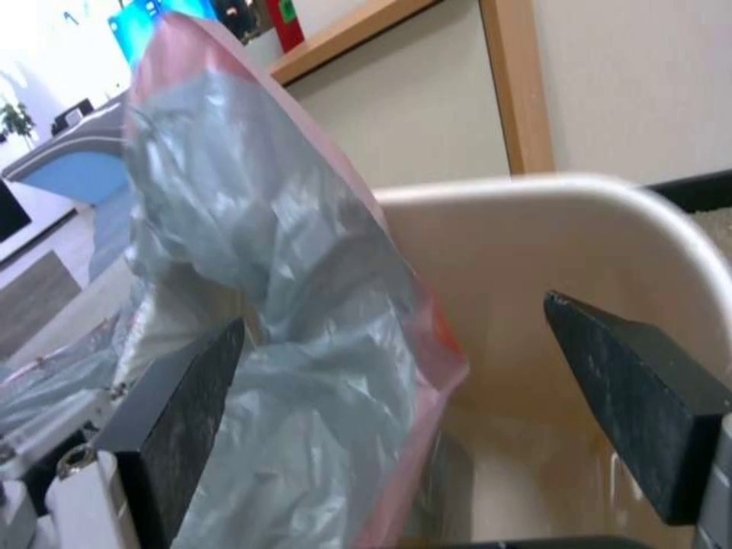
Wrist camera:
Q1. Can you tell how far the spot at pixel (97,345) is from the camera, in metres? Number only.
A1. 0.814

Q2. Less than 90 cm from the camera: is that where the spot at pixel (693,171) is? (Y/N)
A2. Y

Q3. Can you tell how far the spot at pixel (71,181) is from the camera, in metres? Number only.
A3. 3.783

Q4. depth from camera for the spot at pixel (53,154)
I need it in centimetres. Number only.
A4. 366.6

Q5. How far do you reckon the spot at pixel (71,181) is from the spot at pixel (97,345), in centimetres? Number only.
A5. 394.4

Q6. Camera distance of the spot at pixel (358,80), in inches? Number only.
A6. 15.7

